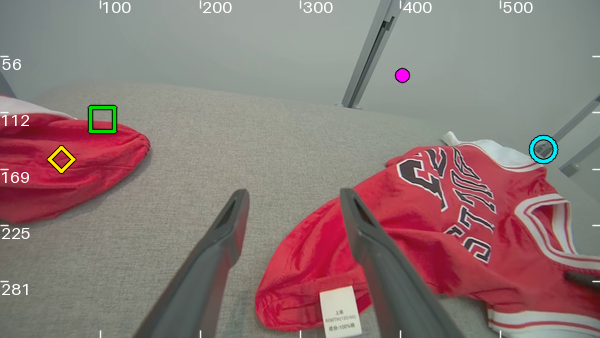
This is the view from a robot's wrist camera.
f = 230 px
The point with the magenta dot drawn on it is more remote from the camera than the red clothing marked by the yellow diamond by 22.2 in.
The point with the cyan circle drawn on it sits 39.9 in from the camera.
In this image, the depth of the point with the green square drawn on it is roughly 11.4 in.
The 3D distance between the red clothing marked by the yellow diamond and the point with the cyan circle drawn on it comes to 61.7 in.
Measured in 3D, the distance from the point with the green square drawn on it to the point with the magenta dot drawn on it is 30.6 in.
